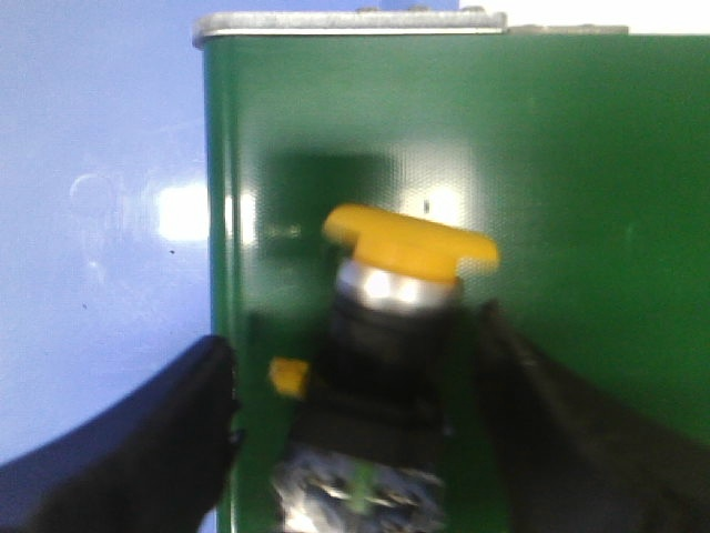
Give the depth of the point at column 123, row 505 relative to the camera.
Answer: Approximately 77 mm.
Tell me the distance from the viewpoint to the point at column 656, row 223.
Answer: I'd estimate 141 mm.
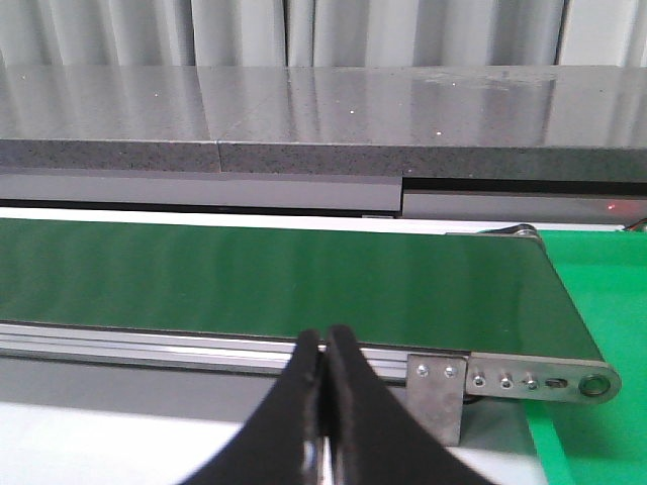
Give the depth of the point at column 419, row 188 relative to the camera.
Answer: Approximately 611 mm.
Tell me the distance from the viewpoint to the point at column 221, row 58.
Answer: I'd estimate 1126 mm.
